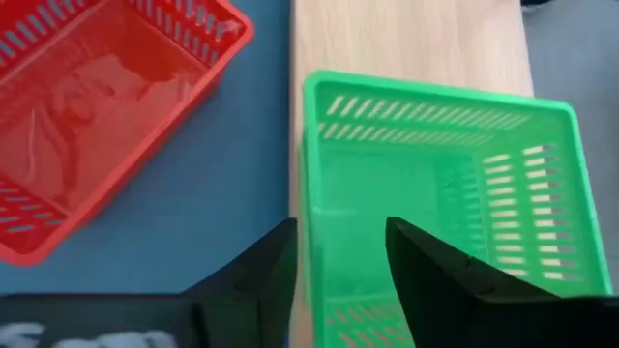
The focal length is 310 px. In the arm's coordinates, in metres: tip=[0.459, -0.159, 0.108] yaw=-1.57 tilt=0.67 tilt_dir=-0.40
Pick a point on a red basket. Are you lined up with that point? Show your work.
Red basket: pixel (112, 63)
Going straight down, the gripper lands at: (275, 244)
Error right in the image ≈ -0.113 m
Error up in the image ≈ 0.111 m
Image right, in the arm's axes = (cos(yaw), sin(yaw)) = (cos(-1.57), sin(-1.57)) = (0.001, -1.000)
Image up, in the arm's axes = (-sin(yaw), cos(yaw)) = (1.000, 0.001)
Move = error right × image right + error up × image up = -0.113 × (0.001, -1.000) + 0.111 × (1.000, 0.001) = (0.111, 0.113) m
Goal = tip + move = (0.459, -0.159) + (0.111, 0.113) = (0.570, -0.046) m
Length of the move = √(0.111² + 0.113²) = 0.158 m
Lined up (within 0.02 m)? 0.158 ≥ 0.02, so no
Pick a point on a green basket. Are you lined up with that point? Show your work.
Green basket: pixel (455, 159)
Going straight down, the gripper lands at: (275, 244)
Error right in the image ≈ 0.113 m
Error up in the image ≈ 0.057 m
Image right, in the arm's axes = (cos(yaw), sin(yaw)) = (cos(-1.57), sin(-1.57)) = (0.001, -1.000)
Image up, in the arm's axes = (-sin(yaw), cos(yaw)) = (1.000, 0.001)
Move = error right × image right + error up × image up = 0.113 × (0.001, -1.000) + 0.057 × (1.000, 0.001) = (0.057, -0.113) m
Goal = tip + move = (0.459, -0.159) + (0.057, -0.113) = (0.516, -0.272) m
Length of the move = √(0.057² + (-0.113)²) = 0.127 m
Lined up (within 0.02 m)? 0.127 ≥ 0.02, so no
